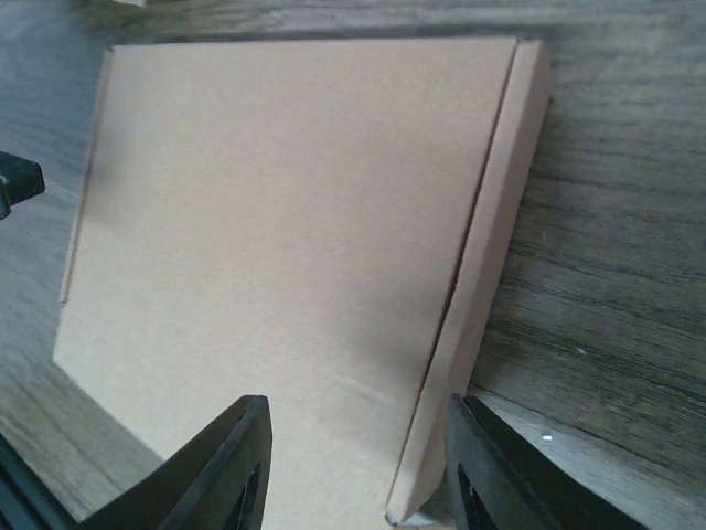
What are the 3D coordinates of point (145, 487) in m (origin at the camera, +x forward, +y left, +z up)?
(0.057, 0.028, -0.030)

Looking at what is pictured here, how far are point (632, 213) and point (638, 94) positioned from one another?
0.034 metres

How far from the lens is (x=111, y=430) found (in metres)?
0.245

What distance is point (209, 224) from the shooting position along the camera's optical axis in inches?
6.27

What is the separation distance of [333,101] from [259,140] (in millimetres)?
31

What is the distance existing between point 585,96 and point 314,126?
0.269 feet

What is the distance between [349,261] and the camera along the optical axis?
127 millimetres

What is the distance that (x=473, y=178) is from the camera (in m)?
0.110

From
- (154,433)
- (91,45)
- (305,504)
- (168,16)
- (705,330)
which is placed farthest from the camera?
(91,45)

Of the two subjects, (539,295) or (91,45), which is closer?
(539,295)

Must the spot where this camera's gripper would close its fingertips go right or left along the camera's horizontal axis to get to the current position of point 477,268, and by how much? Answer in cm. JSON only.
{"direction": "right", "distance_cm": 3.0}

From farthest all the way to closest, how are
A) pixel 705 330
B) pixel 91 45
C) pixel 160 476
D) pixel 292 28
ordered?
pixel 91 45
pixel 292 28
pixel 705 330
pixel 160 476

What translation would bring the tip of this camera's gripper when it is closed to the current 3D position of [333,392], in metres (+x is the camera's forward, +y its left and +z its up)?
(0.032, 0.007, -0.003)

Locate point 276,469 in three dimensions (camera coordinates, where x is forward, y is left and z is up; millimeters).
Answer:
(136, 24, -65)

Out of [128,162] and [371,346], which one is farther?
[128,162]

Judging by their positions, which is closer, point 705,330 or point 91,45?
point 705,330

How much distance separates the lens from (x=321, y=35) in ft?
0.588

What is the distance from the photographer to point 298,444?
13.3cm

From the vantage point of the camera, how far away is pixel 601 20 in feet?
0.410

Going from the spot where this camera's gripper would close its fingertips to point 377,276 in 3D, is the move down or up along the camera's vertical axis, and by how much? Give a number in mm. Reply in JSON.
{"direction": "up", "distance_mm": 31}

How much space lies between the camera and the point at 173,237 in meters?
0.170

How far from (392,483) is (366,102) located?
0.109 metres

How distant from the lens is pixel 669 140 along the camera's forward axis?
11.5 cm

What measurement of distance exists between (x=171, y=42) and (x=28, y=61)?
179 mm

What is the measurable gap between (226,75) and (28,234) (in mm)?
248

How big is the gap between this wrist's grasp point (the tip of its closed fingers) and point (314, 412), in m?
0.039

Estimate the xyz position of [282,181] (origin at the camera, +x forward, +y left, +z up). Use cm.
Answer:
(14.2, 2.2, 2.7)
